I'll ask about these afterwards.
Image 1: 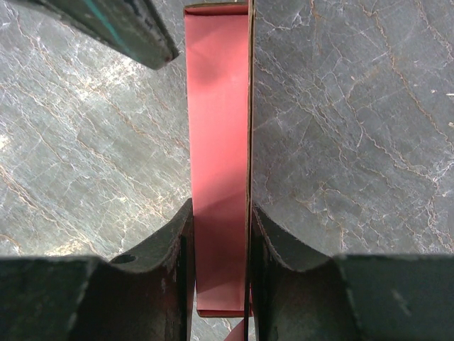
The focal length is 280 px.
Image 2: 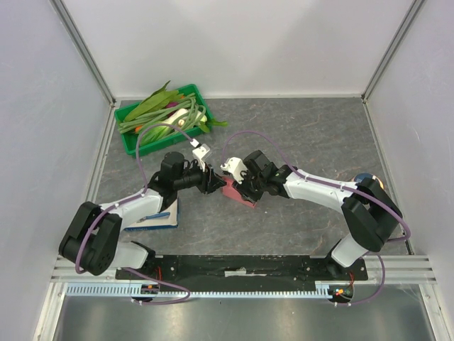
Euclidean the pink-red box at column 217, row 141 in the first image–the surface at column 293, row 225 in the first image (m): 0.119
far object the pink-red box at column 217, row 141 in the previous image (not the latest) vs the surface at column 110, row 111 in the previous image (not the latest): surface at column 110, row 111 in the previous image (not the latest)
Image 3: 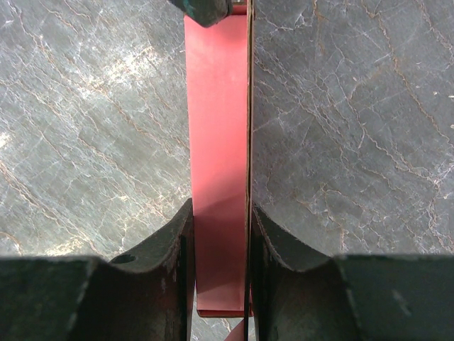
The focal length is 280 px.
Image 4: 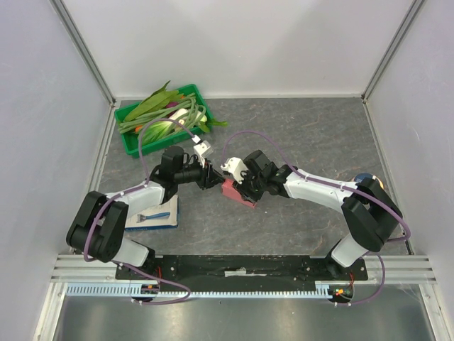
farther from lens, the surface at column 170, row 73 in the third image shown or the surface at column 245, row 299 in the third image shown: surface at column 170, row 73 in the third image shown
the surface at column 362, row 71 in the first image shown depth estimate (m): 0.175
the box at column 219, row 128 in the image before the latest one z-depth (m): 0.105
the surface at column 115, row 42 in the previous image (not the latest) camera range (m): 0.171
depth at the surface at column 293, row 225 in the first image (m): 0.201
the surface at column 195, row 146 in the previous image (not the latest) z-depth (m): 0.108
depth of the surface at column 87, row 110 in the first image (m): 0.181
